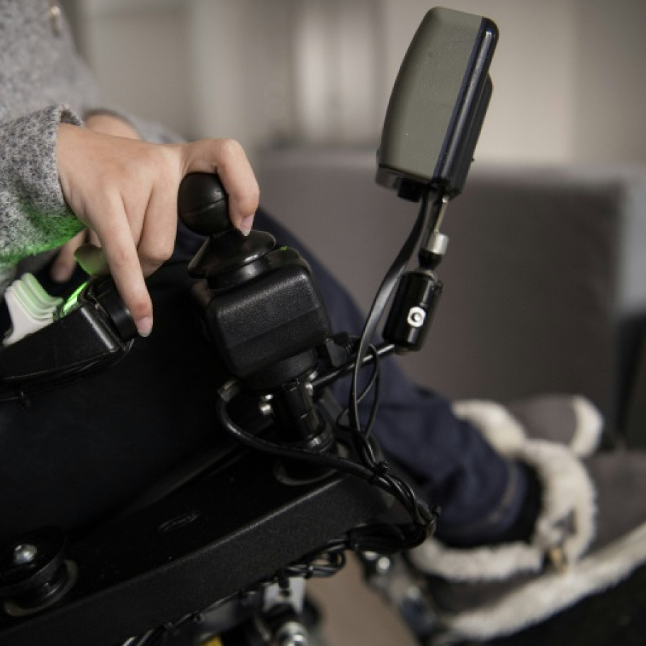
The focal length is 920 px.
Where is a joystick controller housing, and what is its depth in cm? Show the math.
Pixel: (252, 293)
Edge pixels: (188, 176), (297, 377)
Span in the image = sqrt((297 - 188)**2 + (377 - 176)**2) = 229 px
Real span ~ 12.4 cm
Distance from the camera = focal length * real span / span in the image = 920 * 12.4 / 229 = 49.8 cm
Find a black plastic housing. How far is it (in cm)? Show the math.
Pixel: (437, 105)
Edge pixels: (410, 197), (465, 13)
Span in the image = sqrt((465 - 410)**2 + (197 - 13)**2) = 192 px
Real span ~ 11.1 cm
Distance from the camera = focal length * real span / span in the image = 920 * 11.1 / 192 = 53.2 cm
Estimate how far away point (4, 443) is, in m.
0.588
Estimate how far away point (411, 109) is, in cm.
53.5
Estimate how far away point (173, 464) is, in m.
0.607
